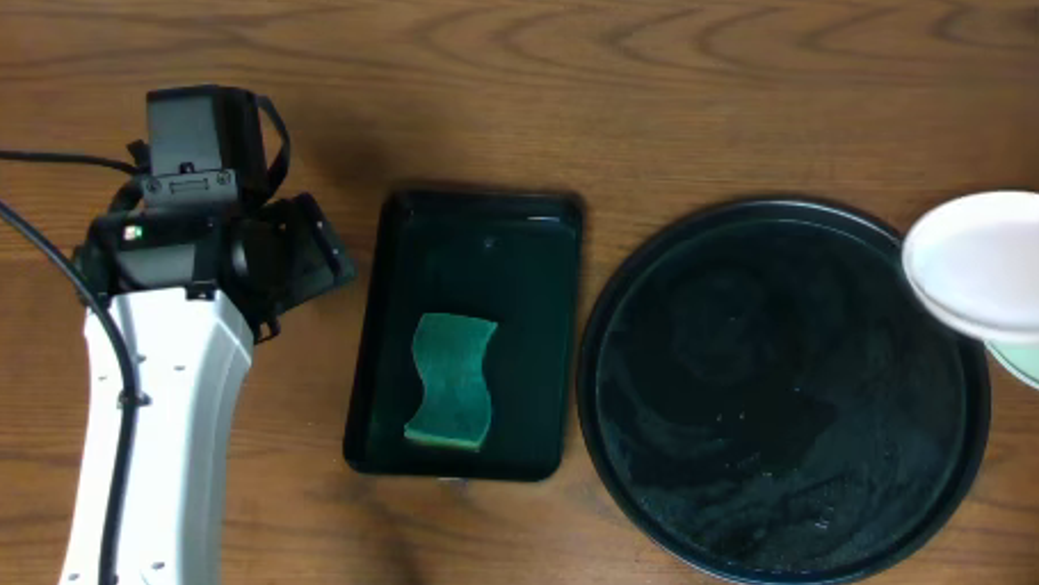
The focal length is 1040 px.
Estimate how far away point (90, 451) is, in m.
0.449
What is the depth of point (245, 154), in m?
0.588
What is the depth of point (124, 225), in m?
0.511
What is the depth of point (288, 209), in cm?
69.1
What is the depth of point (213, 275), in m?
0.492
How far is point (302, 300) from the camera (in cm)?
69.4
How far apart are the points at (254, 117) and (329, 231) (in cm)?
13.2
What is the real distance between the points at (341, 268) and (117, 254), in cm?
22.4
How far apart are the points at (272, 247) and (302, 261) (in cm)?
13.2
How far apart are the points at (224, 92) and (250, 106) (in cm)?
1.7
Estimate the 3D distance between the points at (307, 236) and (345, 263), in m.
0.036
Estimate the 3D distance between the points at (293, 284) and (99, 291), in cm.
20.4
